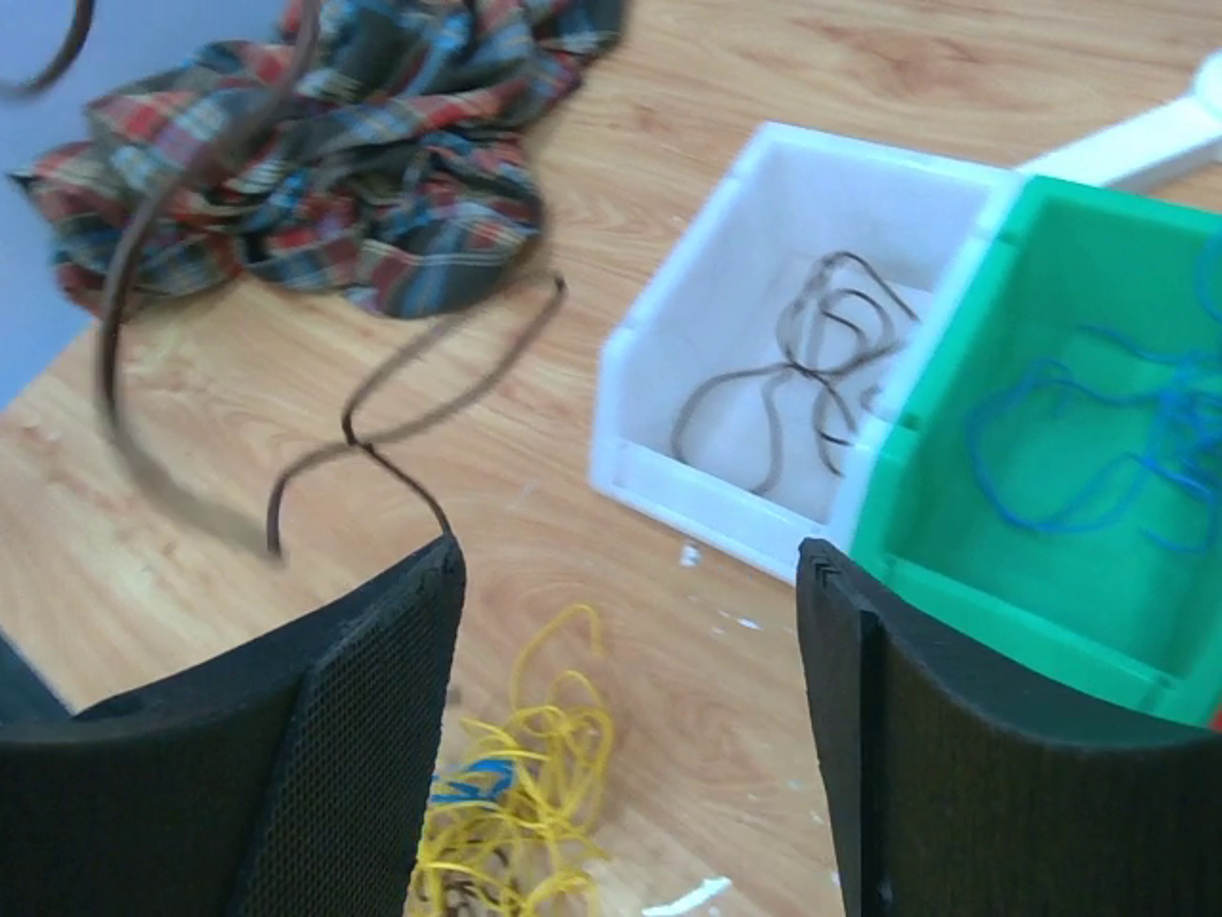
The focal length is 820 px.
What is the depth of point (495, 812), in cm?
30.4
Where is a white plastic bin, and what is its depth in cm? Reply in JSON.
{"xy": [821, 191], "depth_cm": 38.1}
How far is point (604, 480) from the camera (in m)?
0.36
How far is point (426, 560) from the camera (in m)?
0.13
